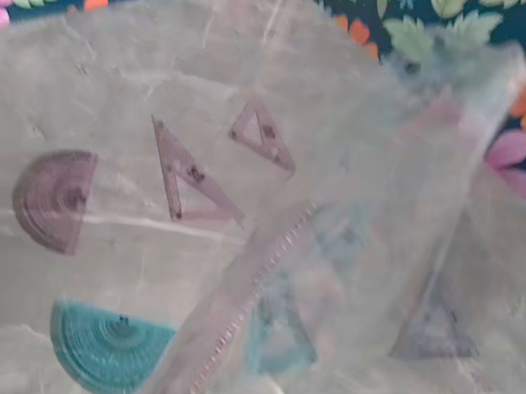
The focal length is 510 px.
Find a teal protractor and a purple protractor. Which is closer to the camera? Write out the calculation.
Teal protractor: pixel (105, 345), depth ~ 35.5 cm
Purple protractor: pixel (50, 194), depth ~ 41.6 cm
Compare the depths: 35.5 < 41.6
Closer to the camera: teal protractor
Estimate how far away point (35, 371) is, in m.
0.33
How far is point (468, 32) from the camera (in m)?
0.65
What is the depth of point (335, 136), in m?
0.56
